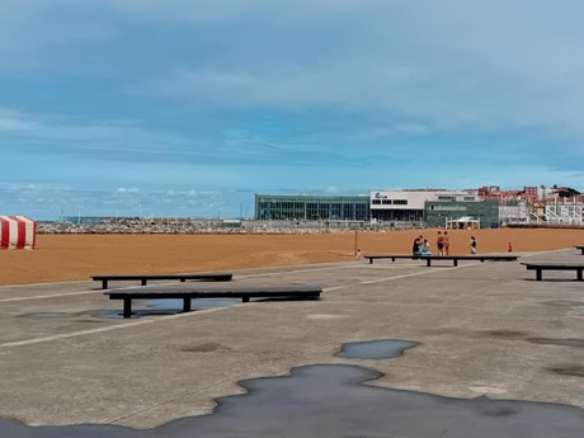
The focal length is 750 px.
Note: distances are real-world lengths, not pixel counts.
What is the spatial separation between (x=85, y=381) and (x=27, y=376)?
0.67m

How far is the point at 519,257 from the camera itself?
3330 cm

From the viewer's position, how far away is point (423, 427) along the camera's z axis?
200 inches

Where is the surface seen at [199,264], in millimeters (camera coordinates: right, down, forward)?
(-4057, 2038, 33846)

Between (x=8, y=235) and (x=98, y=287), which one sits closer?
(x=98, y=287)

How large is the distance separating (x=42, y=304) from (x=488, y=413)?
36.6ft

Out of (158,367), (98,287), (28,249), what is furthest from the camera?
(28,249)

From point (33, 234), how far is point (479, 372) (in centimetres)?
4488

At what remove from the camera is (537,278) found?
759 inches

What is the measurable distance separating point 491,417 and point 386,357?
2636 mm

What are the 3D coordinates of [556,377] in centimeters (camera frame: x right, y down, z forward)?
(240, 145, 660)

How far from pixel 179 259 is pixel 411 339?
30.5 m

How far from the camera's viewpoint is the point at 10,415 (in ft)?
18.7

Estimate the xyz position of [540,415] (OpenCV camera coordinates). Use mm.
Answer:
(1798, 1431, 5282)

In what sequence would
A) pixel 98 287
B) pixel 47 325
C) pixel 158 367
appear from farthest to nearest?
pixel 98 287 > pixel 47 325 > pixel 158 367

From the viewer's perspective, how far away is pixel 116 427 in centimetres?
529

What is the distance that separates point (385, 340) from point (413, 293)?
6442 millimetres

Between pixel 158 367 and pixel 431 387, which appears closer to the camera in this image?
pixel 431 387

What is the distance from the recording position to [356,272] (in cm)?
2365

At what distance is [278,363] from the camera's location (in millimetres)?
7624

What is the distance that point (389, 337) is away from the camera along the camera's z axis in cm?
934

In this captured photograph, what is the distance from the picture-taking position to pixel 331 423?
527cm
